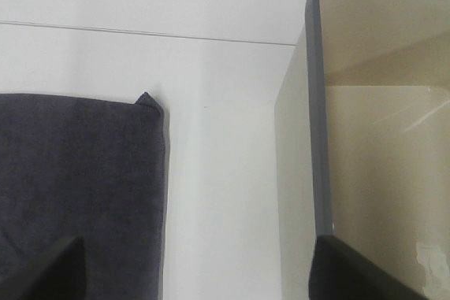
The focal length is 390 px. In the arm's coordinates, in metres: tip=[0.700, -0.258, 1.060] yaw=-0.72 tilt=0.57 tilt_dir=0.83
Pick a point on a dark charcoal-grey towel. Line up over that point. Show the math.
Dark charcoal-grey towel: pixel (44, 168)
Going straight down, the gripper lands at: (186, 249)
Error right in the picture ≈ -0.143 m
Error up in the picture ≈ 0.080 m
Picture right, in the arm's axes = (cos(yaw), sin(yaw)) = (cos(-0.72), sin(-0.72)) = (0.752, -0.659)
Picture up, in the arm's axes = (-sin(yaw), cos(yaw)) = (0.659, 0.752)
Move = error right · picture right + error up · picture up = -0.143 · (0.752, -0.659) + 0.080 · (0.659, 0.752) = (-0.055, 0.154) m
Goal = tip + move = (0.700, -0.258) + (-0.055, 0.154) = (0.645, -0.104) m
Distance to move = √((-0.055)² + 0.154²) = 0.164 m
Already lined up (within 0.02 m)? 0.164 ≥ 0.02, so no
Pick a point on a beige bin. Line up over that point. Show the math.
Beige bin: pixel (365, 179)
Going straight down, the gripper lands at: (186, 249)
Error right in the picture ≈ 0.174 m
Error up in the picture ≈ 0.069 m
Picture right, in the arm's axes = (cos(yaw), sin(yaw)) = (cos(-0.72), sin(-0.72)) = (0.752, -0.659)
Picture up, in the arm's axes = (-sin(yaw), cos(yaw)) = (0.659, 0.752)
Move = error right · picture right + error up · picture up = 0.174 · (0.752, -0.659) + 0.069 · (0.659, 0.752) = (0.176, -0.063) m
Goal = tip + move = (0.700, -0.258) + (0.176, -0.063) = (0.876, -0.321) m
Distance to move = √(0.176² + (-0.063)²) = 0.187 m
Already lined up (within 0.02 m)? 0.187 ≥ 0.02, so no
